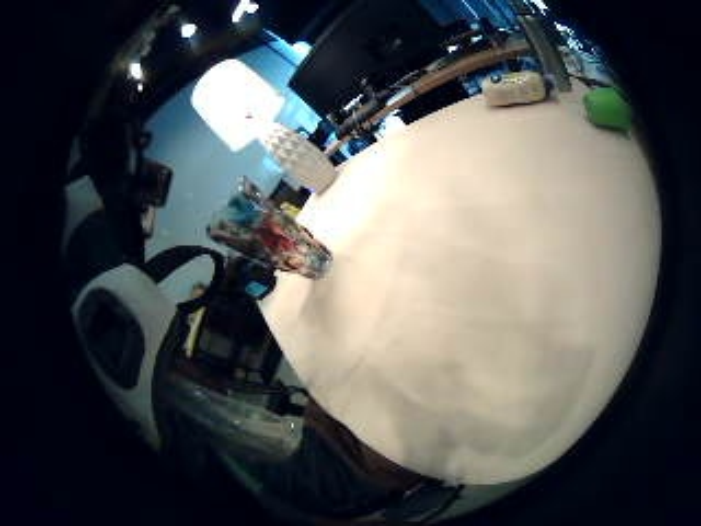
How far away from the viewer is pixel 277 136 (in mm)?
322
